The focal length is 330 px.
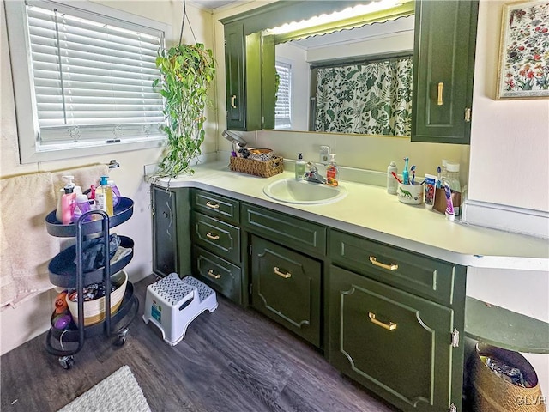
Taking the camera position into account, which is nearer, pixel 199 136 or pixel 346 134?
pixel 346 134

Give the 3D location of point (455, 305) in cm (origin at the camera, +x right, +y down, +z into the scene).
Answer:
(65, 36, 120)

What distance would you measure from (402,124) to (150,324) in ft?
6.31

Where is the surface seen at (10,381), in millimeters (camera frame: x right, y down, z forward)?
(-1319, 877, 1652)

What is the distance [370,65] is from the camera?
1892 mm

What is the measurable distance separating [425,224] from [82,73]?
2065 mm

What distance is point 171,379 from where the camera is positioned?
5.47 feet

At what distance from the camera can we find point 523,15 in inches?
45.7

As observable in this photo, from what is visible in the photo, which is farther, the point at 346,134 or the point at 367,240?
the point at 346,134

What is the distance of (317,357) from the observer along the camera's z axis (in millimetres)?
1802

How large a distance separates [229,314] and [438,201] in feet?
4.70

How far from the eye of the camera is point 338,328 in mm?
1592

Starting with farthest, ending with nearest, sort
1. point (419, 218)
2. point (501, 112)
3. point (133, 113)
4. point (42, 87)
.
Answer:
point (133, 113) > point (42, 87) > point (419, 218) > point (501, 112)

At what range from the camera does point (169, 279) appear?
2123 millimetres

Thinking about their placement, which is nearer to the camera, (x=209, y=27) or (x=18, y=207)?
(x=18, y=207)

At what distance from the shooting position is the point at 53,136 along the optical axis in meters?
1.89

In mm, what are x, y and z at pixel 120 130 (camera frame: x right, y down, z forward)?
(-1033, -509, 2217)

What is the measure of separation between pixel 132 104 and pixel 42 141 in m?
0.62

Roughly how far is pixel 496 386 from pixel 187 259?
1872mm

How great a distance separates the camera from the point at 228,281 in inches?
85.4

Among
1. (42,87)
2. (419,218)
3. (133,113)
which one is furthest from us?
(133,113)

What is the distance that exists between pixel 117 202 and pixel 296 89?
1.36 meters

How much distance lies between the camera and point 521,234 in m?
1.28
